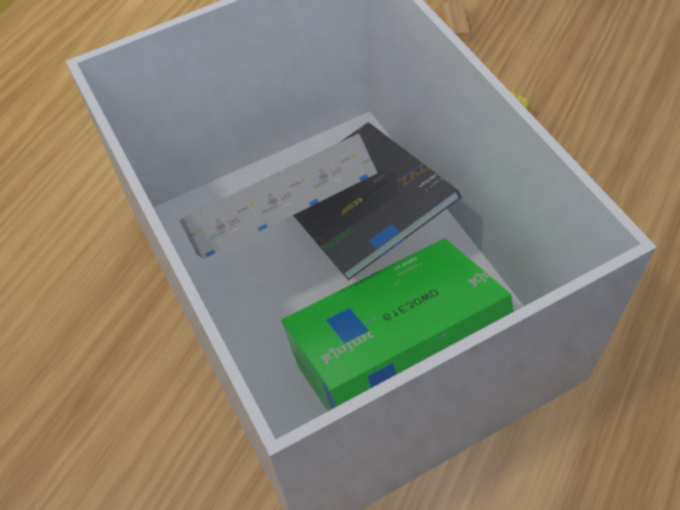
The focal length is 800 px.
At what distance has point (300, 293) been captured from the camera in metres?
0.801

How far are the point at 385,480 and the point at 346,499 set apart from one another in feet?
0.122

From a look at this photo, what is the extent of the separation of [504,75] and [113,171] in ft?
1.545

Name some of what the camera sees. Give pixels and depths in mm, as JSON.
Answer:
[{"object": "book", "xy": [376, 206], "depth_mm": 760}, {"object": "block", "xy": [456, 19], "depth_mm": 990}, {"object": "box", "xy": [278, 196], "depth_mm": 695}]

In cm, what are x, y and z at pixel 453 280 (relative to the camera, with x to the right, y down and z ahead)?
(10.1, 2.2, 71.0)

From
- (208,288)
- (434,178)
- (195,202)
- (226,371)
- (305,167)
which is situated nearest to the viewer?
(226,371)

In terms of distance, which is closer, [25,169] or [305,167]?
[305,167]

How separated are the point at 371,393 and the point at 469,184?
0.325 metres

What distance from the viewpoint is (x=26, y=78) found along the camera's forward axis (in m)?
0.992

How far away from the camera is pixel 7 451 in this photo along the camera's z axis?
72.8 cm

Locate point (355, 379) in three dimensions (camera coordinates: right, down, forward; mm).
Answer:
(13, 100, 646)

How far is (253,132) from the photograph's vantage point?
0.859m

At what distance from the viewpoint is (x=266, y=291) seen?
80.5cm

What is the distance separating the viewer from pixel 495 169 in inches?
27.90

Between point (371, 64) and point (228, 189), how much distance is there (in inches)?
8.11

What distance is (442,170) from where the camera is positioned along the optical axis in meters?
0.815

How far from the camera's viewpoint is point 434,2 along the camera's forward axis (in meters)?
1.033

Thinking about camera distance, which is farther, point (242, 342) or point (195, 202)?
point (195, 202)
